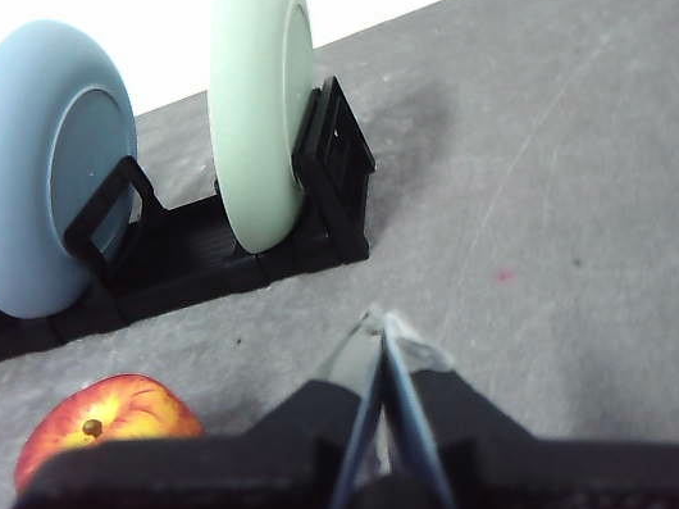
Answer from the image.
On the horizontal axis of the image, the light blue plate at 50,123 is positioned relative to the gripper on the left.
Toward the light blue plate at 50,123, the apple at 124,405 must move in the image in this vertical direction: up.
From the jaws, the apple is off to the left as seen in the photo.
